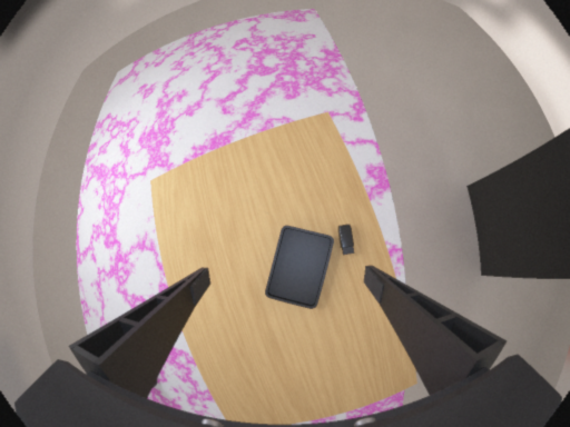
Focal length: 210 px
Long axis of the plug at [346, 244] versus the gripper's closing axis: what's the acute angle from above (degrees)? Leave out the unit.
84
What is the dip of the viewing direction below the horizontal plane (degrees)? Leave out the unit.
78
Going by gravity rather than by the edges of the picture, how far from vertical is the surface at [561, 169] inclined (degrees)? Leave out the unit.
0
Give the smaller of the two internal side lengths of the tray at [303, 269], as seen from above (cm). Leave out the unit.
7.6
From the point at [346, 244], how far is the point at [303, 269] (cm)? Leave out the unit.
7.9
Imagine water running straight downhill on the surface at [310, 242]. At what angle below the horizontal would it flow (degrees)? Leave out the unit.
0
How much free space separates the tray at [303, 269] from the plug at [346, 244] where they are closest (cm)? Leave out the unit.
1.1
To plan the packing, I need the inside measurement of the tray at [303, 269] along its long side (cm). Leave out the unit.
11.1
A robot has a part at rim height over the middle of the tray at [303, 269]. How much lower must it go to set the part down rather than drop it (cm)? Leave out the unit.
1.3
